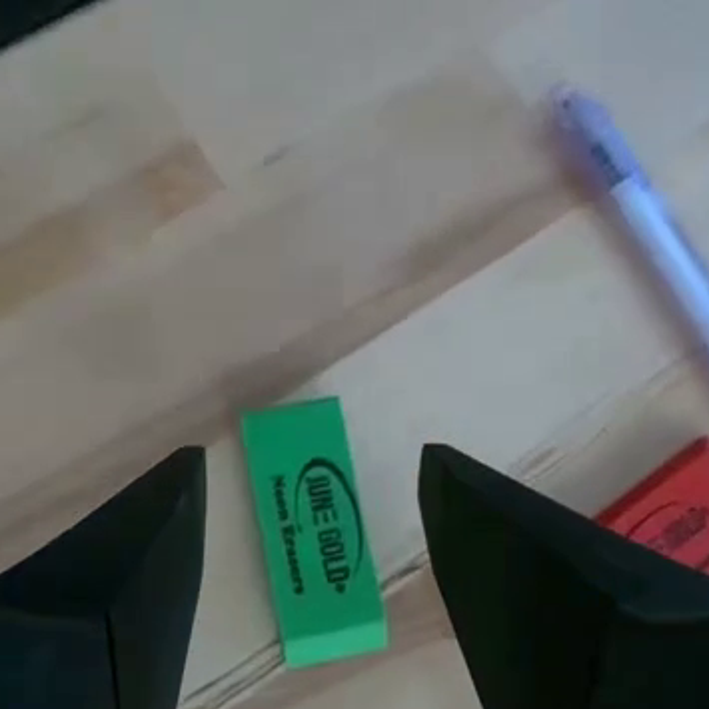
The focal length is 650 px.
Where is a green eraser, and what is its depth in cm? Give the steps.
Location: (324, 586)
Endpoints: (290, 406), (339, 657)
Span in the image = √((339 - 290)² + (657 - 406)²) = 256 px
Physical span ≈ 4.8 cm
Distance = focal length · physical span / span in the image = 650 · 4.8 / 256 = 12.2 cm
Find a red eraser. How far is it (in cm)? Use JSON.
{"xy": [690, 512], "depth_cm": 13.3}
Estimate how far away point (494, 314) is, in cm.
13.8
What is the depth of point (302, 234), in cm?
13.7
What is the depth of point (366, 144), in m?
0.141
